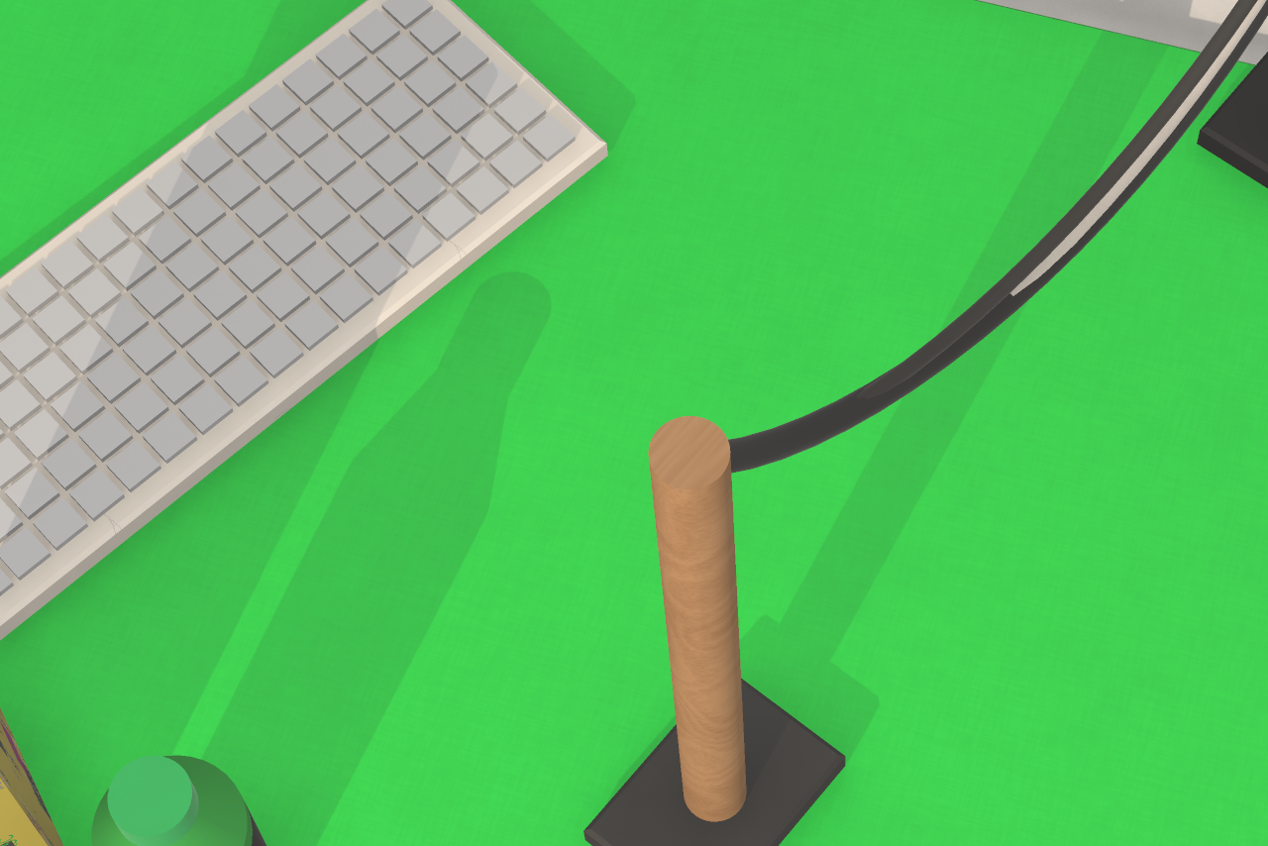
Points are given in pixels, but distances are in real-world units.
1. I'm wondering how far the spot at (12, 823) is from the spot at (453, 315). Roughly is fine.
about 0.3 m
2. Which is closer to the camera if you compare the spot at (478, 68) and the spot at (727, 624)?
the spot at (727, 624)
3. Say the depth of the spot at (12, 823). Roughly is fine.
about 1.0 m
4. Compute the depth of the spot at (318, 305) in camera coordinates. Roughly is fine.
about 1.2 m
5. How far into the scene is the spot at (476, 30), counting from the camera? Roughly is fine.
about 1.3 m
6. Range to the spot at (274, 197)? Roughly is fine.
about 1.3 m
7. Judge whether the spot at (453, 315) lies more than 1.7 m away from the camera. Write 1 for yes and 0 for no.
0
